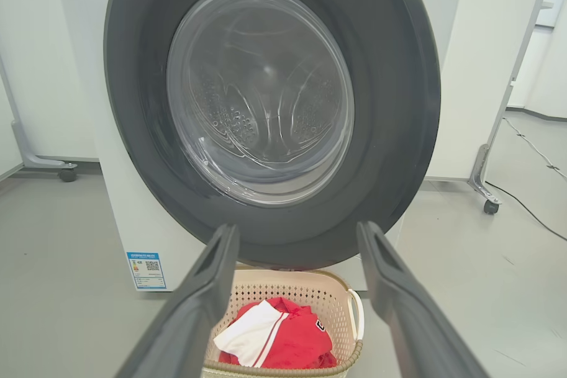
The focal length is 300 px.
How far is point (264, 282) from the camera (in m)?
0.61
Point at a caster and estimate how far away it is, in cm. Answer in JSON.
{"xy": [492, 206], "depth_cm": 115.1}
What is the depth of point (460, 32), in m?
1.03
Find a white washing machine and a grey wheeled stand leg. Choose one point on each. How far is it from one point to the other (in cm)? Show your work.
White washing machine: pixel (219, 120), depth: about 55.1 cm
Grey wheeled stand leg: pixel (476, 181), depth: about 125.2 cm
Offset across the image: about 89.5 cm
Depth offset = 125.2 - 55.1 = 70.1 cm
Straight-line distance = sqrt(offset across the image^2 + depth offset^2) = sqrt(89.5^2 + 70.1^2) = 113.7 cm
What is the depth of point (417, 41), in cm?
29.8
